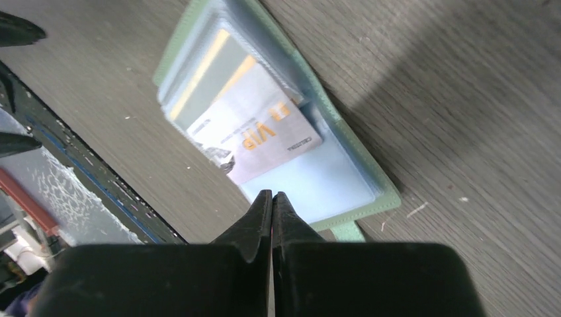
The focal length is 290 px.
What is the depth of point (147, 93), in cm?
23.4
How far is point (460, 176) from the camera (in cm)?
13.8
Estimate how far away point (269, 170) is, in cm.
18.1
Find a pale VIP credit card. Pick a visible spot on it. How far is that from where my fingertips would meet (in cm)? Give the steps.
Where the fingertips would meet: pixel (271, 196), depth ≈ 14.9 cm
Pale VIP credit card: pixel (252, 132), depth ≈ 16.9 cm
Ahead = object depth - fingertip depth = 16.9 - 14.9 = 2.0 cm
Right of the fingertips ≈ -1.1 cm
Down from the fingertips ≈ -3.5 cm
Total distance = sqrt(ahead^2 + right^2 + down^2) = sqrt(2.0^2 + (-1.1)^2 + (-3.5)^2) = 4.2 cm
